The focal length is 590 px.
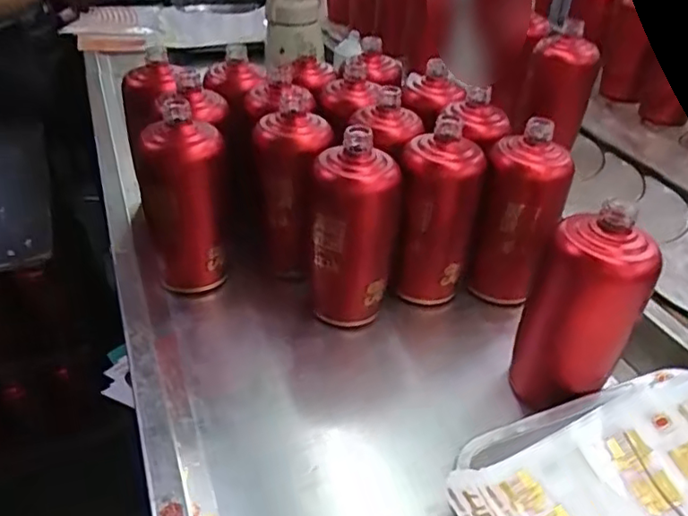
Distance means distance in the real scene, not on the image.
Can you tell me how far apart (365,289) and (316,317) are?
0.060 m

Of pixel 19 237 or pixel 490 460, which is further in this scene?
pixel 19 237

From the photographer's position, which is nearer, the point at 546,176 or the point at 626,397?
the point at 626,397

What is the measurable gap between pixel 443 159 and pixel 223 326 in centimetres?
27.6

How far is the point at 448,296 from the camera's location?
63.2 centimetres

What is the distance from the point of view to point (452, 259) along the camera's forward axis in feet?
1.975

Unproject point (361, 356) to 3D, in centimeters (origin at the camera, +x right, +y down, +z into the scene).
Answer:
(1.7, 9.5, 56.8)

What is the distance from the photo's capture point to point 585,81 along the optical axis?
0.784 metres

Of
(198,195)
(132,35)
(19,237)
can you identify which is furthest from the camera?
(132,35)

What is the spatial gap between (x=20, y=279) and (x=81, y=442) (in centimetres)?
38.8

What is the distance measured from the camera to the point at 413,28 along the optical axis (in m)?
1.217

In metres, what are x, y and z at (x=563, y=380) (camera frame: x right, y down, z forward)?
(0.182, 0.102, 0.489)

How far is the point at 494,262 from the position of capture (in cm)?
61.4

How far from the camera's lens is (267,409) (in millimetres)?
510

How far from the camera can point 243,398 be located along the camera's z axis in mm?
520

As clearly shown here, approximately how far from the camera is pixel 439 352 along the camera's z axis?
57.8 centimetres

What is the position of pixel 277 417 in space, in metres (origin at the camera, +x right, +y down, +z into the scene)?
(-0.057, 0.135, 0.498)

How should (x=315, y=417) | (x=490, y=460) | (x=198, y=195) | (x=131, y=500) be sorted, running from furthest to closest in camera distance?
(x=131, y=500)
(x=198, y=195)
(x=315, y=417)
(x=490, y=460)

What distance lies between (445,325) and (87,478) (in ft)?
3.131

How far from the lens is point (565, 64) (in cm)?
76.3

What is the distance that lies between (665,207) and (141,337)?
645 millimetres

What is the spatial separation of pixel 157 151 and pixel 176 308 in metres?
0.159

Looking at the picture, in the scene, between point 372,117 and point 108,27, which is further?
point 108,27
